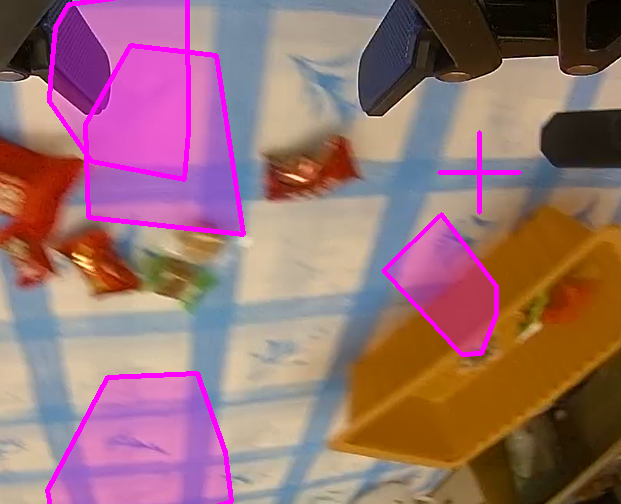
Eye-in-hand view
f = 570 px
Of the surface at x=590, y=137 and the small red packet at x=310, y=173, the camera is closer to the surface at x=590, y=137.
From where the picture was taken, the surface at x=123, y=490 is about 0.536 m away.
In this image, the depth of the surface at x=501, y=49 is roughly 0.087 m.
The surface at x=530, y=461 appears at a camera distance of 1.284 m.
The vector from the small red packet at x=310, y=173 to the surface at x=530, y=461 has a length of 1.251 m.
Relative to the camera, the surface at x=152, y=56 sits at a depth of 0.248 m.
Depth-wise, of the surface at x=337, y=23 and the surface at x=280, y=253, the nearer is the surface at x=337, y=23.
